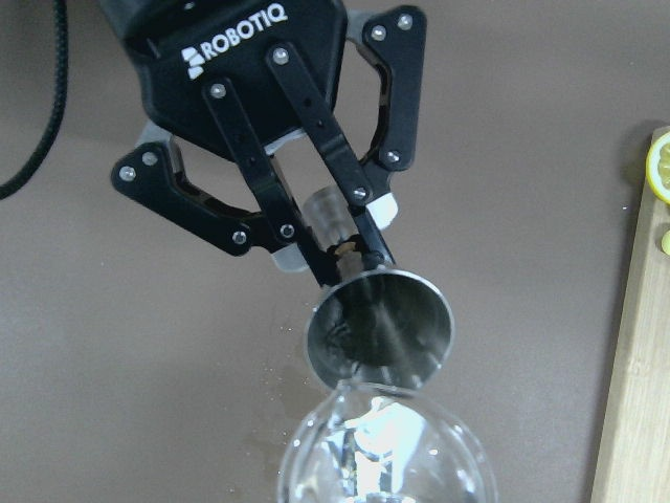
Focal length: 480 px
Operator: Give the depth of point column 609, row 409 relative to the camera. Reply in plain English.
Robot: Looking through the camera, point column 609, row 409 is about 383 mm away.
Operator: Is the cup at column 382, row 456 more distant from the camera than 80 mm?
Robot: Yes.
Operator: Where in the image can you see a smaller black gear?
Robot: I don't see the smaller black gear anywhere in the frame.
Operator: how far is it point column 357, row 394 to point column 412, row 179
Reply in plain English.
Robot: The direct distance between point column 357, row 394 and point column 412, row 179 works out to 276 mm.
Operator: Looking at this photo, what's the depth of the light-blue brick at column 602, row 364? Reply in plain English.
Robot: I can't see the light-blue brick here.
